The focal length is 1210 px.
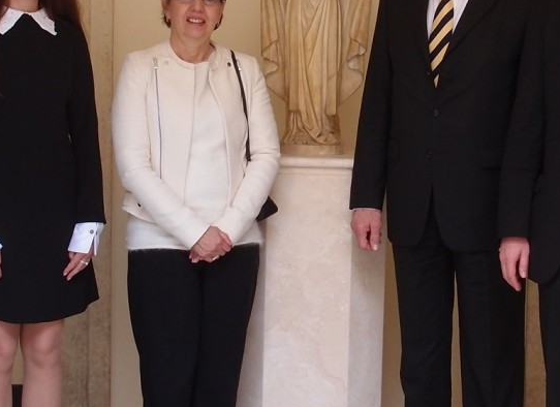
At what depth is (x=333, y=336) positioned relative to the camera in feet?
13.2

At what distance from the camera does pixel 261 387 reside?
4.03 metres

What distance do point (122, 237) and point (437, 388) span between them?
149cm

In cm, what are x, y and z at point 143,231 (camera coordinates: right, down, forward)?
(-42, 9, 370)

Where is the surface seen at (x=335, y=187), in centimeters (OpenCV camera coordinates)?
(18, -5, 399)

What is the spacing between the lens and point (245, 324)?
12.5ft

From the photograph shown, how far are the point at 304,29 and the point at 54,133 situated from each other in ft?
3.19

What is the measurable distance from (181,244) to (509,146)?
1.01m

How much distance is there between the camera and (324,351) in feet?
13.2

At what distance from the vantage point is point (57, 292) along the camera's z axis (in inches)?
140

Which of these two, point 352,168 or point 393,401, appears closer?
point 352,168

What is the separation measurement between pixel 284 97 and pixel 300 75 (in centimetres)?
13

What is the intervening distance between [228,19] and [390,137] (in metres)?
1.19

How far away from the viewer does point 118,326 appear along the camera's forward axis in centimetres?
477

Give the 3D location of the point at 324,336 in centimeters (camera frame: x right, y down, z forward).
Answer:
(15, 44, 402)

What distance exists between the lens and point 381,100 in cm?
382

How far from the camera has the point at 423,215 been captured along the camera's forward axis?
12.1 feet

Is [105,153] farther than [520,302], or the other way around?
[105,153]

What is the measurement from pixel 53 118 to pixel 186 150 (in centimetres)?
42

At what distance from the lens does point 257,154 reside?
3791 mm

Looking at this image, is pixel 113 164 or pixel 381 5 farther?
pixel 113 164
